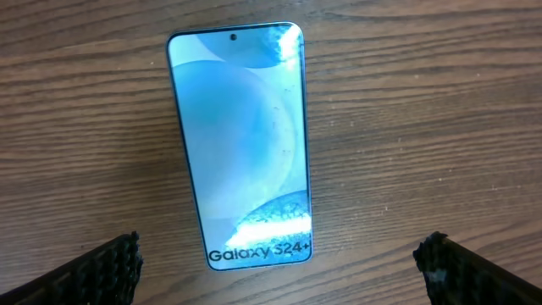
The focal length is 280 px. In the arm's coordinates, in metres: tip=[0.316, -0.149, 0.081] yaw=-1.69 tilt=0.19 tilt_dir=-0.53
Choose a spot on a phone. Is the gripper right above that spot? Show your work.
Phone: pixel (238, 63)
Where the gripper would land: (260, 170)
Offset right in the picture ~ -0.013 m
Offset up in the picture ~ 0.064 m
Picture right, in the arm's axes = (cos(yaw), sin(yaw)) = (cos(-1.69), sin(-1.69)) = (-0.119, -0.993)
Picture up, in the arm's axes = (-sin(yaw), cos(yaw)) = (0.993, -0.119)
Move = offset right * picture right + offset up * picture up = -0.013 * (-0.119, -0.993) + 0.064 * (0.993, -0.119) = (0.065, 0.005) m
New position = tip + move = (0.316, -0.149) + (0.065, 0.005) = (0.381, -0.144) m
Length of the move = sqrt(0.065**2 + 0.005**2) = 0.065 m
Lined up (within 0.02 m)? 0.065 >= 0.02, so no
